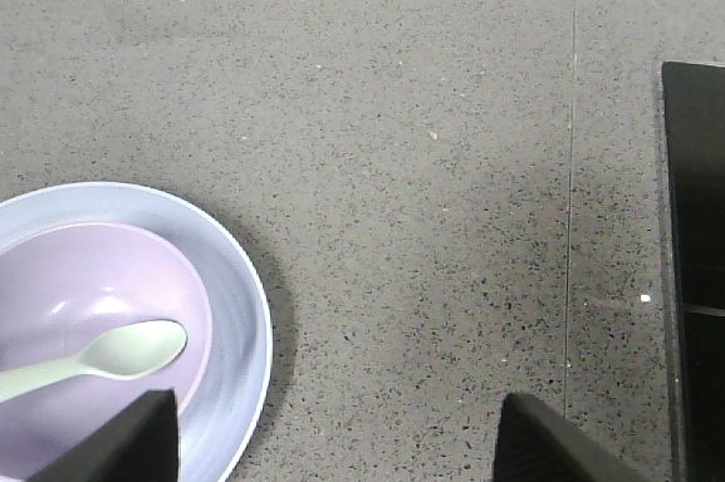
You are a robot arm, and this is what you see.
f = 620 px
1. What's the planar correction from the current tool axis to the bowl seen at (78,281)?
Left 5.7in, down 2.1in
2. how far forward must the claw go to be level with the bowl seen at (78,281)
8.8in
